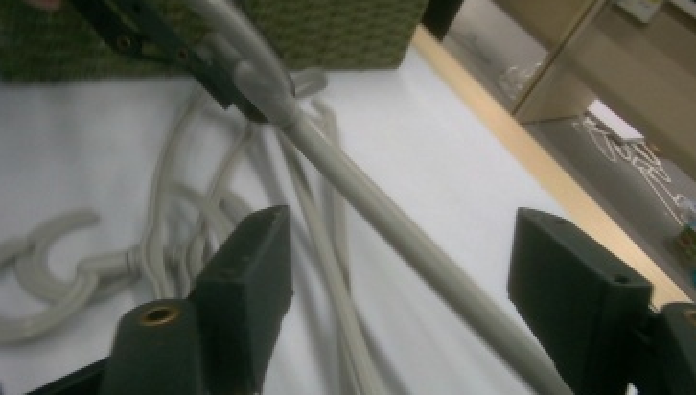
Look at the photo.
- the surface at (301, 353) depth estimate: 24.5 centimetres
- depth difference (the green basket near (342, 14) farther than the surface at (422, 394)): 15.9 centimetres
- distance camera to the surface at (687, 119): 134.0 centimetres
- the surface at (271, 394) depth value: 22.6 centimetres
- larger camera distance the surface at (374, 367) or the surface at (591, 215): The surface at (591, 215)
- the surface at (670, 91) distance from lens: 136.0 centimetres
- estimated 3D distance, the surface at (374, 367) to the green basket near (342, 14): 32.3 centimetres
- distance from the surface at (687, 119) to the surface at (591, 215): 125.8 centimetres
